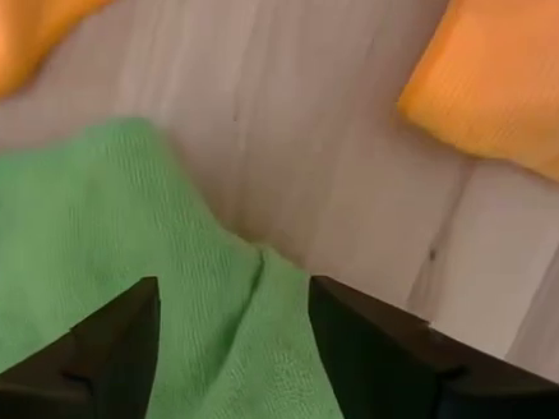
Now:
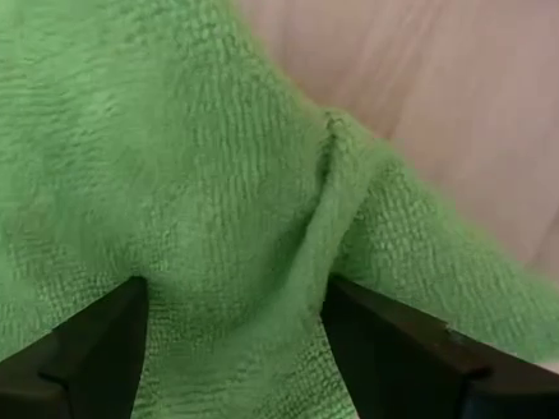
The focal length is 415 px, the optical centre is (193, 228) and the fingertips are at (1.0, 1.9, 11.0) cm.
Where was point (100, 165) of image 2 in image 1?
[122, 277]
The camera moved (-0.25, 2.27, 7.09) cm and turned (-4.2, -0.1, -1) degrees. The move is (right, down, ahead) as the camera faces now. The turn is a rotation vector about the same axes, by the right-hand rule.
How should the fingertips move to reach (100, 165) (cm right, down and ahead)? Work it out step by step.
In image 1: (122, 277)
Lens distortion: small
Corrected for the turn = (122, 277) rotated by (4.2, 0.1, 1) degrees = (123, 245)
Shift in y = 245 − 165 = 80 px
Pixels from centre = 245 − 228 = 17 px
Depth = (focal length × move down − pixels from centre × move ahead) ÷ shift = (415 × 2.27 − 17 × 7.09) ÷ 80 = (942.05 − 120.53) ÷ 80 = 821.52 ÷ 80 = 10.3 cm
Right of the camera = (x − centre x) × depth ÷ focal length = (100 − 193) × 10.3 ÷ 415 = -2.3 cm
Down from the camera = (y − centre y) × depth ÷ focal length = (165 − 228) × 10.3 ÷ 415 = -1.6 cm
From the fingertips = (right, down, depth) − fingertips = (-2.3, -1.6, 10.3) − (1.0, 1.9, 11.0) = (-3.3, -3.5, -0.7) cm
Would the fingertips close on that exact spot? no
